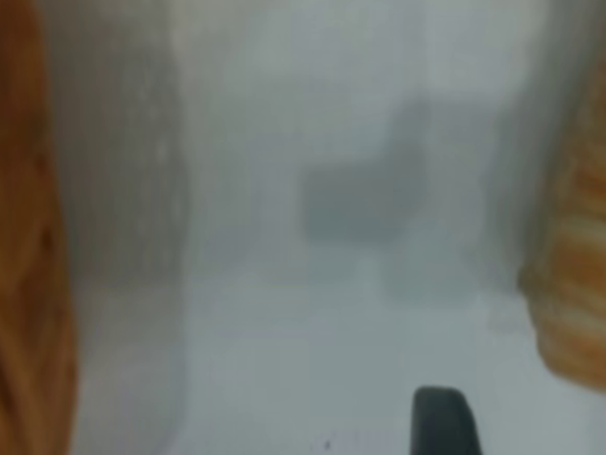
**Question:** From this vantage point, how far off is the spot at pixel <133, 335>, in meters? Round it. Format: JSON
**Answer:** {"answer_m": 0.24}

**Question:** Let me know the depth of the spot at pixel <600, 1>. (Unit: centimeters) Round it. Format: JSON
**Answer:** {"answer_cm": 20}

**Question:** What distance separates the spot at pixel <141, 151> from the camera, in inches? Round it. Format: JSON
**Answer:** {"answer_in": 9}

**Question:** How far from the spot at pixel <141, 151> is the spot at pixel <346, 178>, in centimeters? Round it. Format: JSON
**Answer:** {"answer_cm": 6}

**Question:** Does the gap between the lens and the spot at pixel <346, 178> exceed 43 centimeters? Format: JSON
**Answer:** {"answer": false}

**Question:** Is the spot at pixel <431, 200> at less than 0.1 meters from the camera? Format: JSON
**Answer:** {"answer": false}

